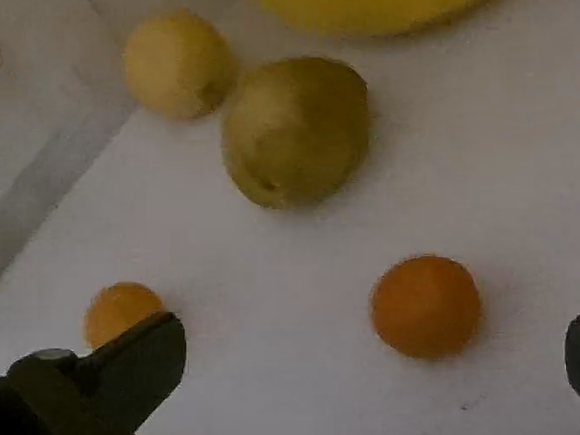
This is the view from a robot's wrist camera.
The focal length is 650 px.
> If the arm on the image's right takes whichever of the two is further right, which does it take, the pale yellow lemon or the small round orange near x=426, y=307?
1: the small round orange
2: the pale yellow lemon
1: the small round orange
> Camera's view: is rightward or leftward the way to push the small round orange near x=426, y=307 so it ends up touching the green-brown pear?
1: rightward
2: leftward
2: leftward
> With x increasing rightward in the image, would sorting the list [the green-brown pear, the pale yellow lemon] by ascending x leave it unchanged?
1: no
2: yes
1: no
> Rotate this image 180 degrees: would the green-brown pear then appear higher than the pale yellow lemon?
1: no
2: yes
2: yes
